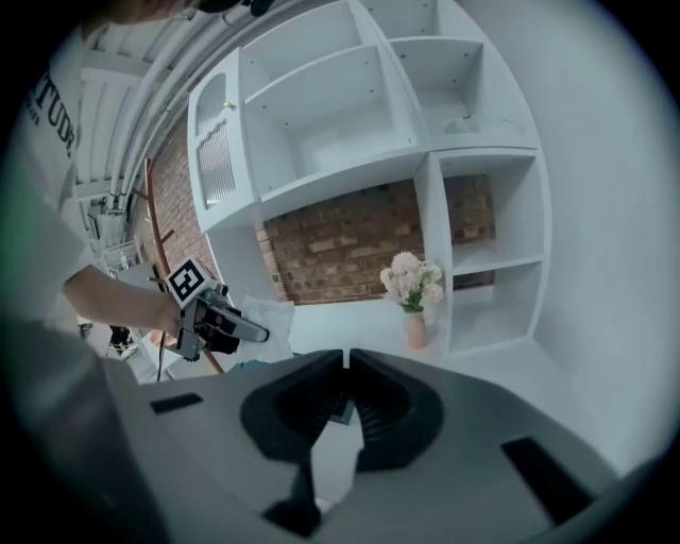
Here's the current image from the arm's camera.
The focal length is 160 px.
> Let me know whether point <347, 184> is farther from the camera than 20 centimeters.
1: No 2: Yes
2
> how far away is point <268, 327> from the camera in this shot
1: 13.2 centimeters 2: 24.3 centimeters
2
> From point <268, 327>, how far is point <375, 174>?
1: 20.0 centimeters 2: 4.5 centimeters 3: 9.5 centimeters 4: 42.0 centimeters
4
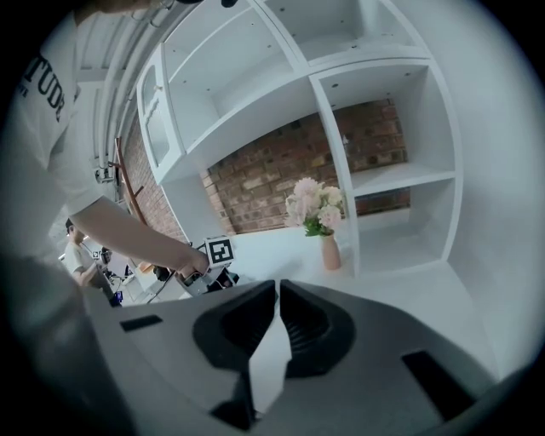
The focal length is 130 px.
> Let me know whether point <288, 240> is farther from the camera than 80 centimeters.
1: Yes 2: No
2
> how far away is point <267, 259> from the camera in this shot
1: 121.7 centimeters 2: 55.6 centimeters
2
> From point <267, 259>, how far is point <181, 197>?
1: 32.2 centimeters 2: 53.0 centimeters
2
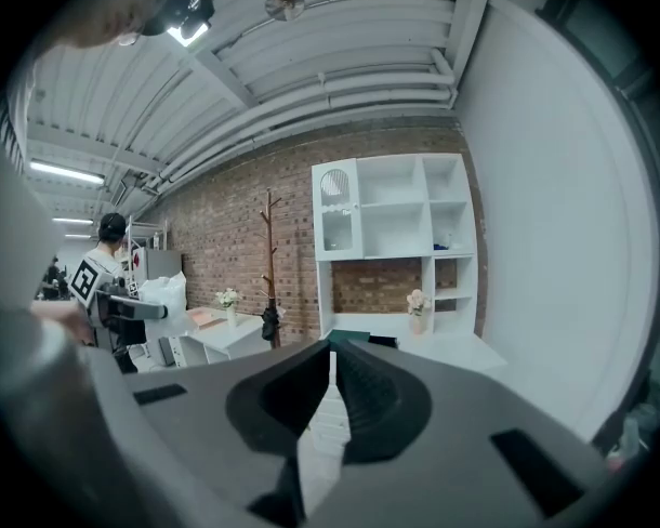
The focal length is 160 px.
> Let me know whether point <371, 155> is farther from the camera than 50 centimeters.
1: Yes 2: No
1
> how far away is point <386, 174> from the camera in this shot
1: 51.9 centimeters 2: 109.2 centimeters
2
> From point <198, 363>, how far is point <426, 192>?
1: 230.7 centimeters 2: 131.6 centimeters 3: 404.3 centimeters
1
